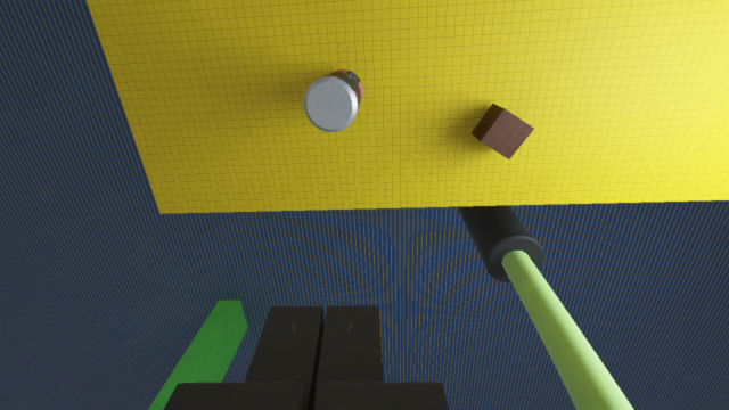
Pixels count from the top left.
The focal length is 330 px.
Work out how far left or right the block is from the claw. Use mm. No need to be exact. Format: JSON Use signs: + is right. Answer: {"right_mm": 183}
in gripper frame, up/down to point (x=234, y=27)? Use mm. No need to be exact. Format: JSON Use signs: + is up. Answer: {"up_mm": 96}
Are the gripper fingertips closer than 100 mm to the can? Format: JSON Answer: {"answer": false}
